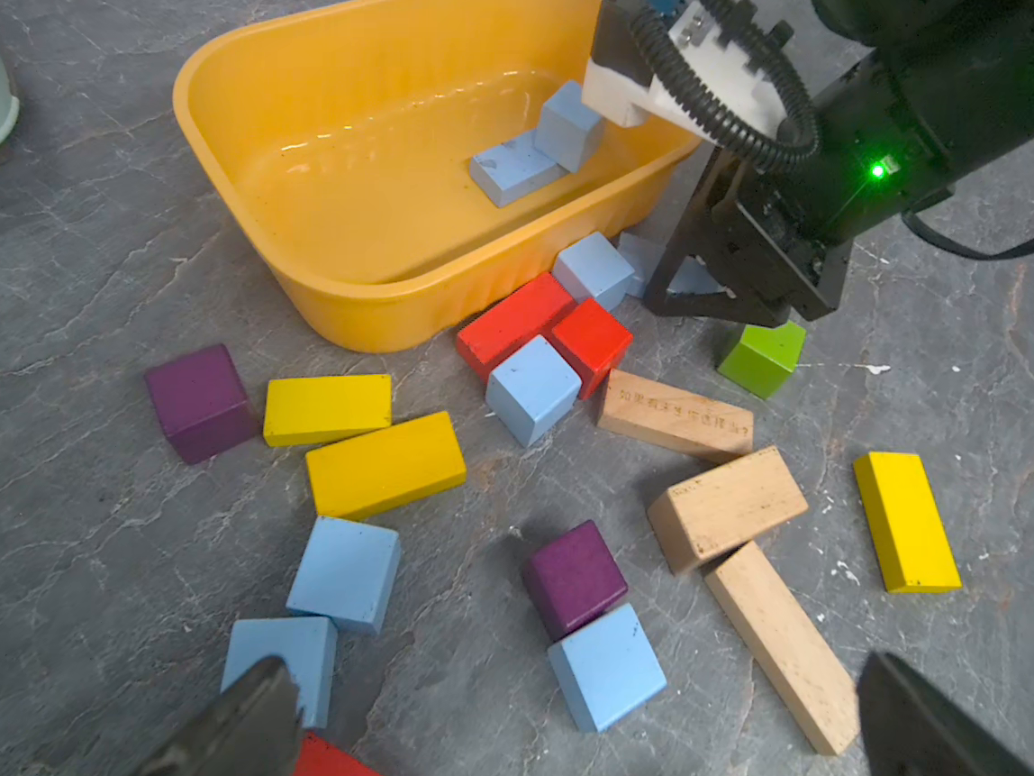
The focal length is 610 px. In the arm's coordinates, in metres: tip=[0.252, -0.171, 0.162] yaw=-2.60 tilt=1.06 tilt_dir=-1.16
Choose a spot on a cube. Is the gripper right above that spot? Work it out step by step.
Cube: at (605, 668)
Spot straight below the gripper: (480, 713)
Offset right in the picture: about 0.040 m
Offset up in the picture: about 0.012 m
Picture right, in the arm's axes = (cos(yaw), sin(yaw)) = (cos(-2.60), sin(-2.60)) = (-0.857, -0.516)
Picture up, in the arm's axes = (-sin(yaw), cos(yaw)) = (0.516, -0.857)
Move = offset right * picture right + offset up * picture up = 0.040 * (-0.857, -0.516) + 0.012 * (0.516, -0.857) = (-0.028, -0.031) m
Goal = tip + move = (0.252, -0.171) + (-0.028, -0.031) = (0.224, -0.202) m
Length of the move = sqrt((-0.028)^2 + (-0.031)^2) = 0.042 m
Lined up (within 0.02 m)? 0.042 >= 0.02, so no
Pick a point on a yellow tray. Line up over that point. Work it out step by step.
Yellow tray: at (277, 152)
Spot straight below the gripper: (480, 713)
Offset right in the picture: about -0.131 m
Offset up in the picture: about 0.242 m
Picture right, in the arm's axes = (cos(yaw), sin(yaw)) = (cos(-2.60), sin(-2.60)) = (-0.857, -0.516)
Picture up, in the arm's axes = (-sin(yaw), cos(yaw)) = (0.516, -0.857)
Move = offset right * picture right + offset up * picture up = -0.131 * (-0.857, -0.516) + 0.242 * (0.516, -0.857) = (0.237, -0.140) m
Goal = tip + move = (0.252, -0.171) + (0.237, -0.140) = (0.489, -0.311) m
Length of the move = sqrt(0.237^2 + (-0.140)^2) = 0.275 m
Lined up before moving (within 0.02 m)? 0.275 >= 0.02, so no
